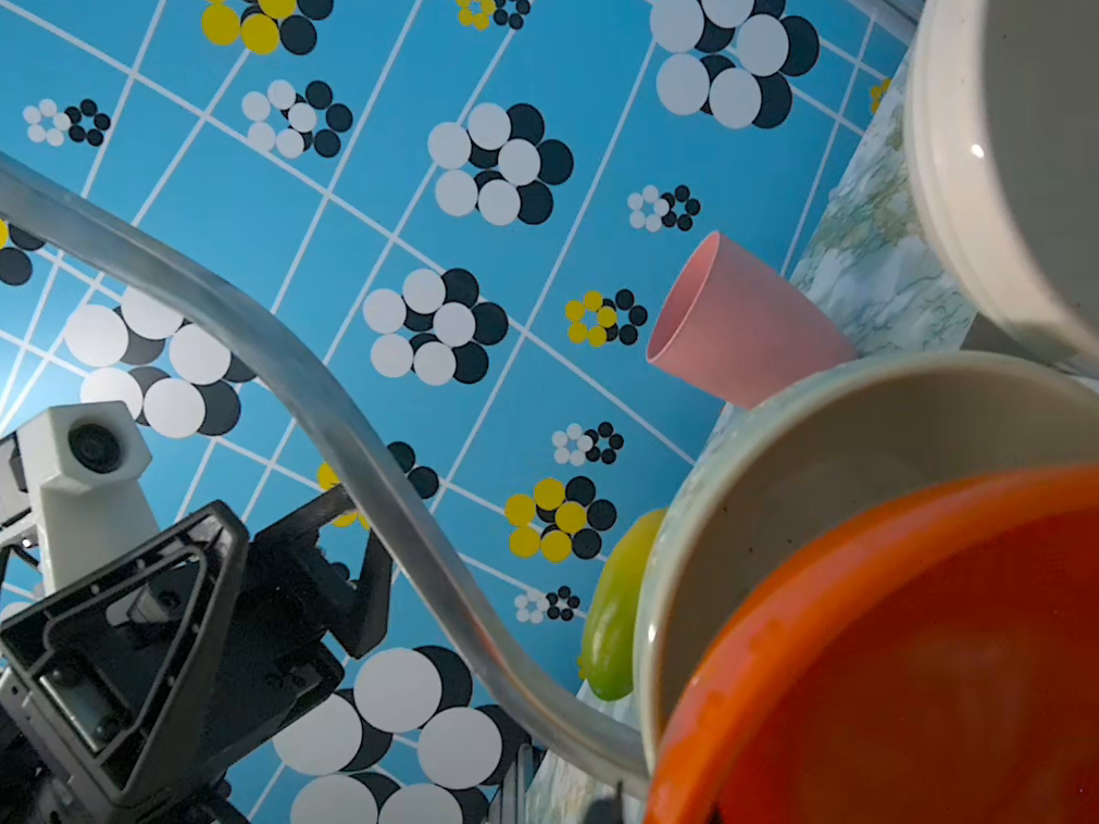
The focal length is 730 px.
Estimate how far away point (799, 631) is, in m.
0.07
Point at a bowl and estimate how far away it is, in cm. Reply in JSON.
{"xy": [1009, 413], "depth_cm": 13.7}
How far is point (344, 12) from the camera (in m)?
0.59
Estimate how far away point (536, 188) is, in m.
0.64
